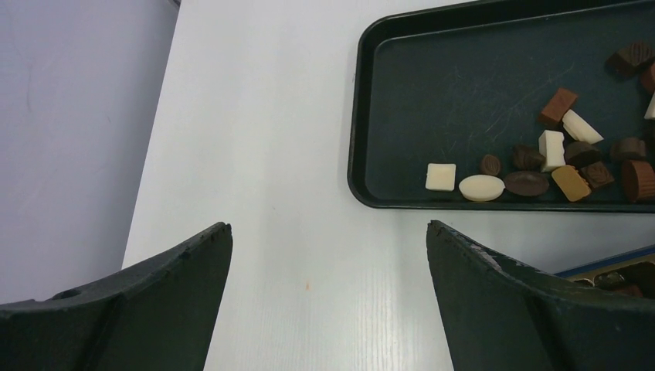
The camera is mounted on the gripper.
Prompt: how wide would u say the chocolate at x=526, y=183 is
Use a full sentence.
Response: In reality, the chocolate at x=526, y=183 is 2.3 centimetres wide.

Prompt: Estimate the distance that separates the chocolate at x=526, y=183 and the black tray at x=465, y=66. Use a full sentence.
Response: The direct distance between the chocolate at x=526, y=183 and the black tray at x=465, y=66 works out to 15.6 centimetres.

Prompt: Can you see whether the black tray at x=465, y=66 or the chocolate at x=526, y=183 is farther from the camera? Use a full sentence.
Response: Measured from the camera, the farther of the black tray at x=465, y=66 and the chocolate at x=526, y=183 is the black tray.

